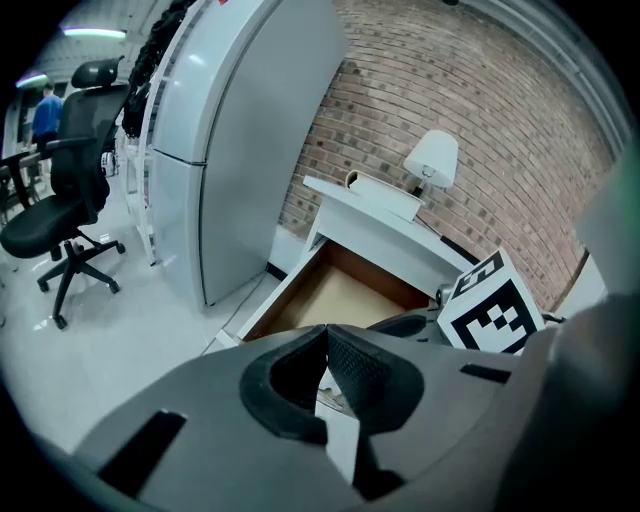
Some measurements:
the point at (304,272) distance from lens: 12 inches
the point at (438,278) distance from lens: 9 inches
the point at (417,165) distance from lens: 18 inches
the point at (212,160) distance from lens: 14 inches
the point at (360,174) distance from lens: 11 inches
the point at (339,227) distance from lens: 11 inches
